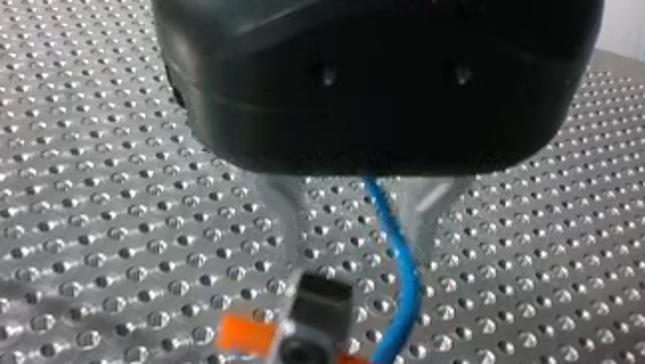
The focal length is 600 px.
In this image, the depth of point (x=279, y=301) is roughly 276mm.
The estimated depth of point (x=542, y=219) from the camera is 373mm.
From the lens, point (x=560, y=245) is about 355mm away.
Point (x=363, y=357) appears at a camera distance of 259mm.
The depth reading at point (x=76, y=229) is 285mm.
